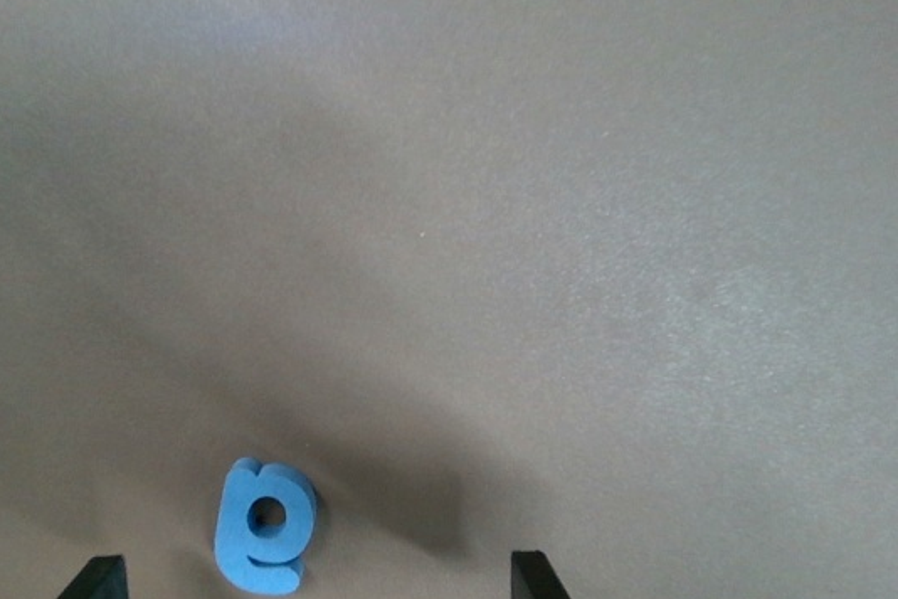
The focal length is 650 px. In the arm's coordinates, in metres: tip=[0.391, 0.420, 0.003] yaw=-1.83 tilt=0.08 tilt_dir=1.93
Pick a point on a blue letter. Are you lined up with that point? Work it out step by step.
Blue letter: pixel (256, 554)
Spot straight below the gripper: (323, 550)
Offset right in the image ~ -0.015 m
Offset up in the image ~ 0.003 m
Image right, in the arm's axes = (cos(yaw), sin(yaw)) = (cos(-1.83), sin(-1.83)) = (-0.256, -0.967)
Image up, in the arm's axes = (-sin(yaw), cos(yaw)) = (0.967, -0.256)
Move = offset right * image right + offset up * image up = -0.015 * (-0.256, -0.967) + 0.003 * (0.967, -0.256) = (0.007, 0.014) m
New position = tip + move = (0.391, 0.420) + (0.007, 0.014) = (0.398, 0.434) m
Length of the move = sqrt(0.007**2 + 0.014**2) = 0.016 m
Lined up (within 0.02 m)? 0.016 < 0.02, so yes
